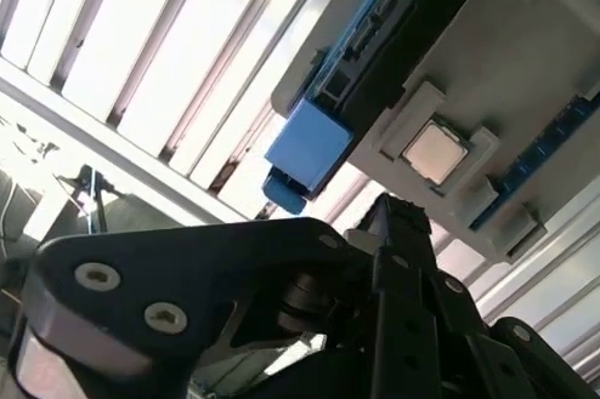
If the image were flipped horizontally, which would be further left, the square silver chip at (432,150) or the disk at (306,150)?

the square silver chip

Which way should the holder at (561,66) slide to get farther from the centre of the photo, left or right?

right

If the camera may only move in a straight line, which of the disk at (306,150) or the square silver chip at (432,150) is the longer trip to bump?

the square silver chip

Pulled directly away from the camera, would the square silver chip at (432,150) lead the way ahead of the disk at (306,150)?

yes

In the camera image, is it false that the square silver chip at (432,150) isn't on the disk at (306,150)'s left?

no

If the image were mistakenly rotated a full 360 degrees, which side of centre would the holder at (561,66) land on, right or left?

right

